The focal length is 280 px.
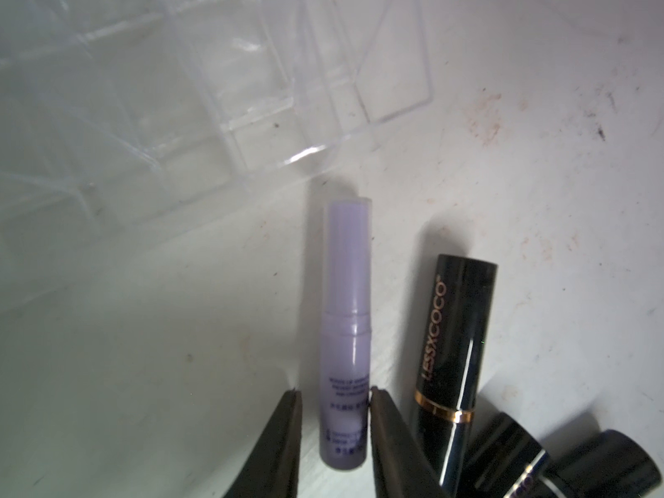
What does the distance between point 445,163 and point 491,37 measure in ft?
0.17

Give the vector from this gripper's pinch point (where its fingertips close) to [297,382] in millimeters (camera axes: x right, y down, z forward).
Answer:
(-15, -4, 7)

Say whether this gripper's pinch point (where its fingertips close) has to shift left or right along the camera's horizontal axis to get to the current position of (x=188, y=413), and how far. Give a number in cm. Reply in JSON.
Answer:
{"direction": "left", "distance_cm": 5.2}

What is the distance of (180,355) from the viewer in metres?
0.10

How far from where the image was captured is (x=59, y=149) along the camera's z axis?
0.287 ft

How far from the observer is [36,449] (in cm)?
9.2

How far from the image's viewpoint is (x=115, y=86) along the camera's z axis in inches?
3.50

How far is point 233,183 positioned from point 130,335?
0.190ft

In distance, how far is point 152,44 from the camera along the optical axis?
0.09m

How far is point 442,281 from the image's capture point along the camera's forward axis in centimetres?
9.6

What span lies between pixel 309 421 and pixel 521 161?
128 mm

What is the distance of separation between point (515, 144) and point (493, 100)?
0.062ft

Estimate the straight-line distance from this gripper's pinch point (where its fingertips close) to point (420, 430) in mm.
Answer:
30

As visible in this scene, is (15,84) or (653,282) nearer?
(15,84)

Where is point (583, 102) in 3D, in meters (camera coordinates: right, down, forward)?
(0.108, -0.059, 0.116)

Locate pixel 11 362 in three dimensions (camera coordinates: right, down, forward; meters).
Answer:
(-0.099, 0.033, 0.089)

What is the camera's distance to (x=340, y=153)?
0.330 ft

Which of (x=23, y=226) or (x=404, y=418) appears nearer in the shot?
(x=23, y=226)

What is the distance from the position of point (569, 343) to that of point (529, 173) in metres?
0.07

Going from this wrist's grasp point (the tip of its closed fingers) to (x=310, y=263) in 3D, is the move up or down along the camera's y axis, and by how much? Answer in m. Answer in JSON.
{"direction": "up", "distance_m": 0.044}

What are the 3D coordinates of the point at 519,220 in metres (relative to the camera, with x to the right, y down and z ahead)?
(0.078, -0.011, 0.113)

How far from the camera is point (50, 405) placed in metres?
0.09

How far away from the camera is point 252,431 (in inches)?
4.01

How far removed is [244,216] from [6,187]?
69mm
